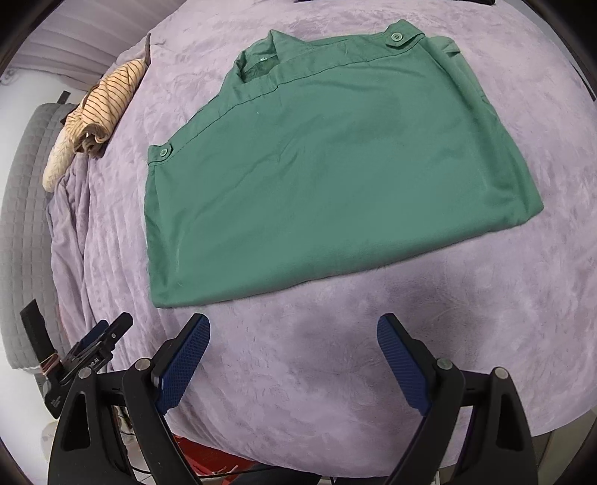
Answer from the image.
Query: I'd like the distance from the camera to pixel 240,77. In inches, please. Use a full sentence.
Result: Looking through the camera, pixel 240,77 is about 10.3 inches away.
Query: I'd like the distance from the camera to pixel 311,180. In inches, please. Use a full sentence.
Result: Looking through the camera, pixel 311,180 is about 8.9 inches away.
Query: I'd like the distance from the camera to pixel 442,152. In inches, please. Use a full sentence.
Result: Looking through the camera, pixel 442,152 is about 6.8 inches away.
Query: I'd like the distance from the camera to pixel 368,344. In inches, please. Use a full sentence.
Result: Looking through the camera, pixel 368,344 is about 7.9 inches away.
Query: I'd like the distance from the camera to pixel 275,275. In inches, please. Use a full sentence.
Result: Looking through the camera, pixel 275,275 is about 8.6 inches away.
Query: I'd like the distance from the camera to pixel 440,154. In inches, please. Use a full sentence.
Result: Looking through the camera, pixel 440,154 is about 6.9 inches away.
